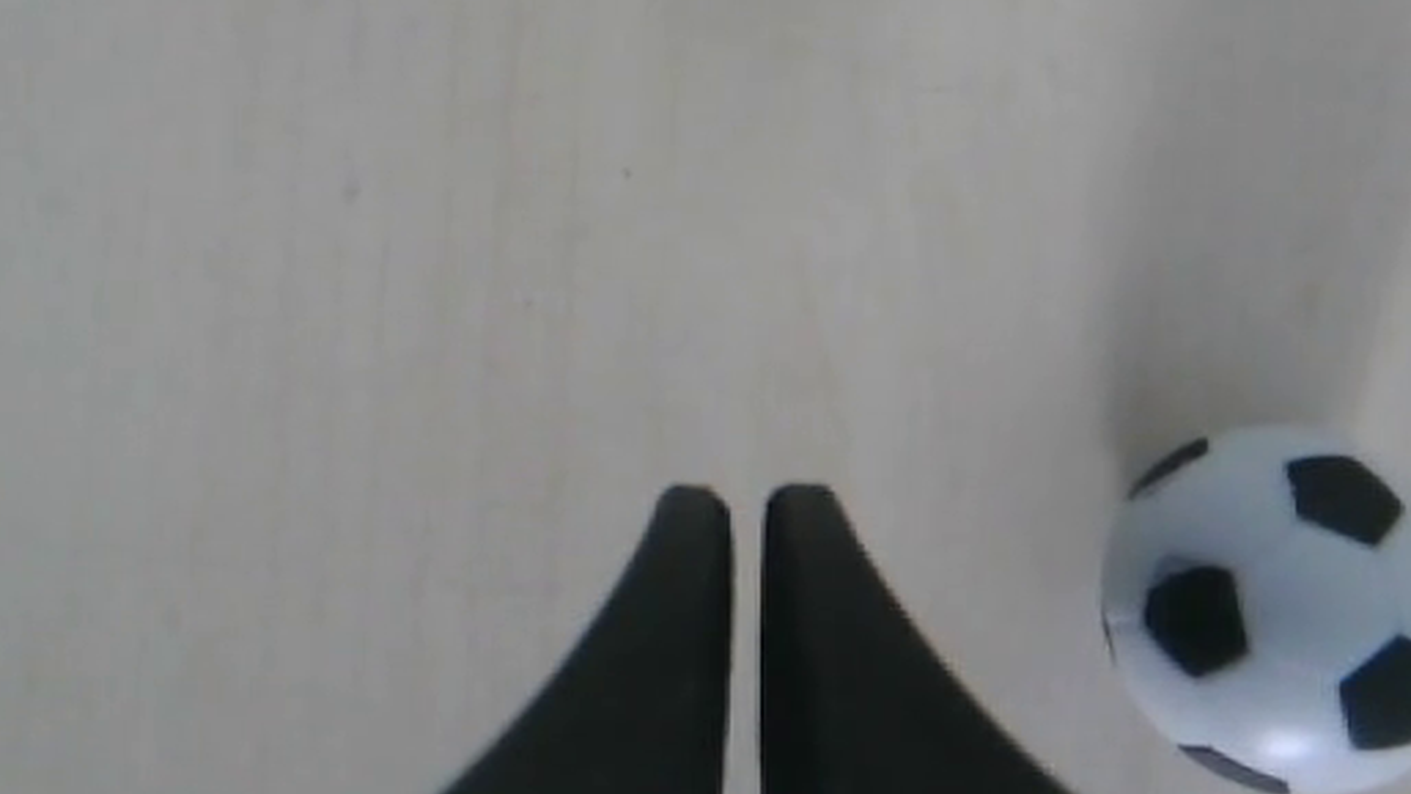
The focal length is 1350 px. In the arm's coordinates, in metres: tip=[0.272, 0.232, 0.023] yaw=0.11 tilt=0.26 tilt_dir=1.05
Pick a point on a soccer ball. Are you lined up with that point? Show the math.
Soccer ball: pixel (1294, 611)
Spot straight below the gripper: (718, 485)
Offset right in the image ≈ 0.046 m
Offset up in the image ≈ -0.001 m
Image right, in the arm's axes = (cos(yaw), sin(yaw)) = (cos(0.11), sin(0.11)) = (0.994, 0.110)
Image up, in the arm's axes = (-sin(yaw), cos(yaw)) = (-0.110, 0.994)
Move = offset right × image right + offset up × image up = 0.046 × (0.994, 0.110) + (-0.001) × (-0.110, 0.994) = (0.046, 0.004) m
Goal = tip + move = (0.272, 0.232) + (0.046, 0.004) = (0.318, 0.236) m
Distance to move = √(0.046² + 0.004²) = 0.046 m
Lined up (within 0.02 m)? 0.046 ≥ 0.02, so no
